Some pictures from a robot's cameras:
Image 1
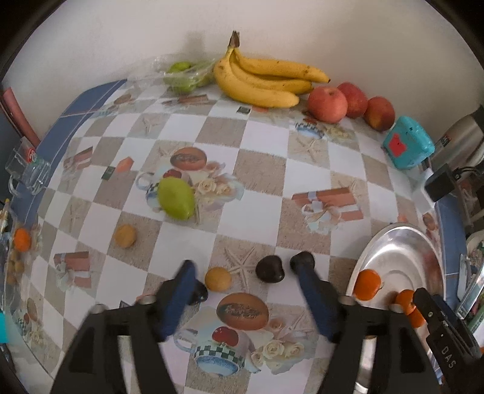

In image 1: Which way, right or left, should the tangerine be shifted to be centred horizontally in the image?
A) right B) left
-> B)
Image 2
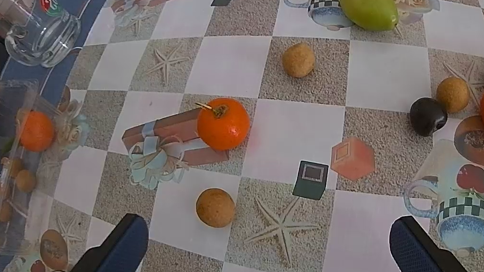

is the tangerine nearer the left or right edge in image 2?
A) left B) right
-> A)
